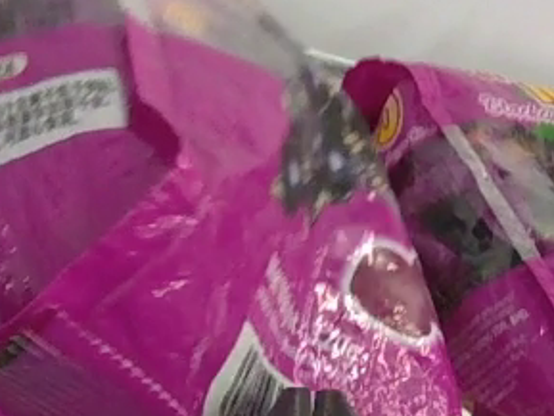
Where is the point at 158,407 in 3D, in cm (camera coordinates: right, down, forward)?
(-1.7, 2.9, 11.7)

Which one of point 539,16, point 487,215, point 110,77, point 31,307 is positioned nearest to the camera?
point 31,307

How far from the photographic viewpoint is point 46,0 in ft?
0.47

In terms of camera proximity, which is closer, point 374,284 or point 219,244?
point 219,244

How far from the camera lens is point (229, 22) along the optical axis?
0.16 meters

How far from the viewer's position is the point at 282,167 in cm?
14.7

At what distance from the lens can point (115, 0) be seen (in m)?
0.14

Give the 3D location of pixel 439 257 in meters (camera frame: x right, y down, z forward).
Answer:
(0.046, 0.014, 0.231)

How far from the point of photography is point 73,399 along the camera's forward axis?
0.381ft

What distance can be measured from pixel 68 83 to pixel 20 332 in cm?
4.1

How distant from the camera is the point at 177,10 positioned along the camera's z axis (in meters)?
0.15

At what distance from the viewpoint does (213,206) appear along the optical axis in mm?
124

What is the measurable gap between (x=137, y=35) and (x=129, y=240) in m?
0.04

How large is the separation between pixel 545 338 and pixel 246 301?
0.11 m

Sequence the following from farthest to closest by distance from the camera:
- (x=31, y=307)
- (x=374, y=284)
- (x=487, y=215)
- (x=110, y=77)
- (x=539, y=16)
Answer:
(x=539, y=16), (x=487, y=215), (x=374, y=284), (x=110, y=77), (x=31, y=307)

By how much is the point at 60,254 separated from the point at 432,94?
16.3 centimetres

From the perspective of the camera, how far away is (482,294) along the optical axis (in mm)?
218

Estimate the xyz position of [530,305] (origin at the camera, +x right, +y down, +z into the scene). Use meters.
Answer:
(0.066, 0.026, 0.211)

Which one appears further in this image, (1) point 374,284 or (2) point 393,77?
(2) point 393,77

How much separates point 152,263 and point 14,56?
46 millimetres

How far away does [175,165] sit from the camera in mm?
118

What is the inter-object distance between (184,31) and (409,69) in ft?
0.40

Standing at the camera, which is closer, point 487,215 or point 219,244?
point 219,244
